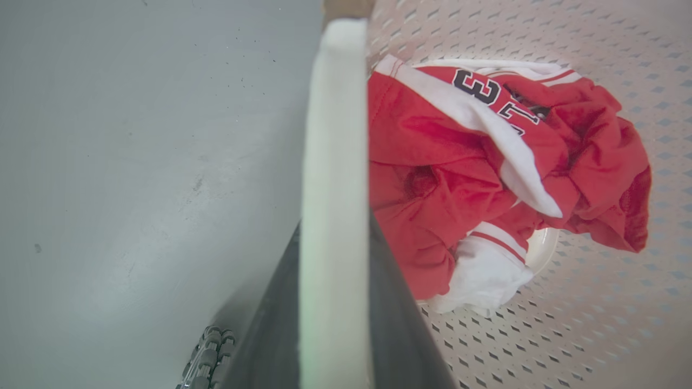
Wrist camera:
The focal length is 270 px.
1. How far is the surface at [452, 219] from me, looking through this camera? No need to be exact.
roughly 171 millimetres
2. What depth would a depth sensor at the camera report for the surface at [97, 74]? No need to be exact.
roughly 360 millimetres
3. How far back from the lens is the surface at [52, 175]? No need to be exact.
roughly 365 millimetres
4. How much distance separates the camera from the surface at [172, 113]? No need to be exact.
roughly 387 millimetres
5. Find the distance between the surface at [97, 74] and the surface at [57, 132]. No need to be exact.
roughly 102 millimetres
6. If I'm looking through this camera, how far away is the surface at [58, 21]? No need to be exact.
roughly 338 millimetres
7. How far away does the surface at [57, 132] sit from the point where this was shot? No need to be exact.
roughly 359 millimetres
